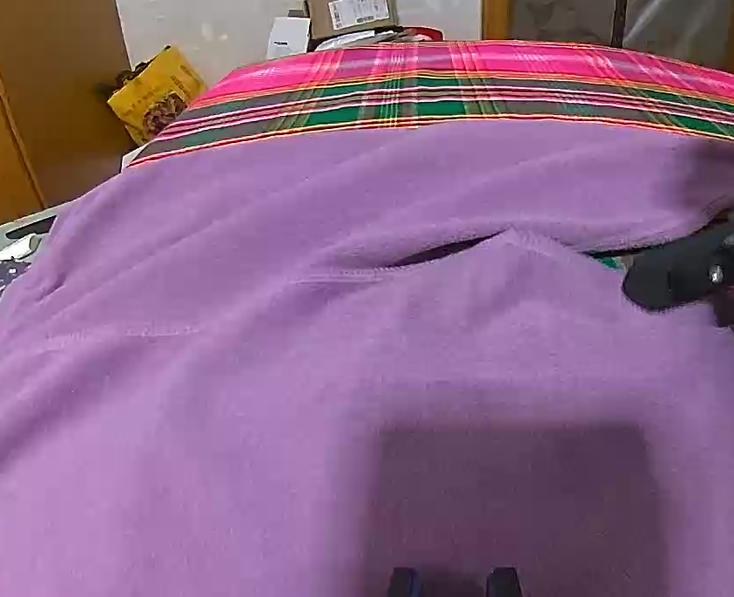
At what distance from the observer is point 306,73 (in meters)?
0.519

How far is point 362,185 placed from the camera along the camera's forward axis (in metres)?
0.242

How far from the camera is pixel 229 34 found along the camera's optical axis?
132.1cm

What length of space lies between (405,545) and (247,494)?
0.048m

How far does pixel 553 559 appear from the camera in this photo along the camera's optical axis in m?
0.116

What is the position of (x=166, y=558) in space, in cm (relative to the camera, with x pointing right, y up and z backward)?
(-5.9, -6.7, -12.9)

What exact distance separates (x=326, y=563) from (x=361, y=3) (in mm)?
1300

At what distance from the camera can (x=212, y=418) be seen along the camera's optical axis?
161 mm

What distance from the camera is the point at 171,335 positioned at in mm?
193

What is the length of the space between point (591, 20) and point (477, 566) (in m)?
1.792

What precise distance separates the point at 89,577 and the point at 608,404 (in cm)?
16.7

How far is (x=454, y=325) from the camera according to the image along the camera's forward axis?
0.586 ft

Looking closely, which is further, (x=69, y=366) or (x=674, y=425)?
(x=69, y=366)

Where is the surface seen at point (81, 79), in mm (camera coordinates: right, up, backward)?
(-717, 589, -1126)

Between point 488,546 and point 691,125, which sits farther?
point 691,125

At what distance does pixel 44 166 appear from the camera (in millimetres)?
1006

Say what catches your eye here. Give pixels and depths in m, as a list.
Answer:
- cardboard box (351, 3): 1.158 m
- yellow bag (154, 93): 1.261 m
- purple garment (289, 372): 0.171 m

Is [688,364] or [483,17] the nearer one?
[688,364]
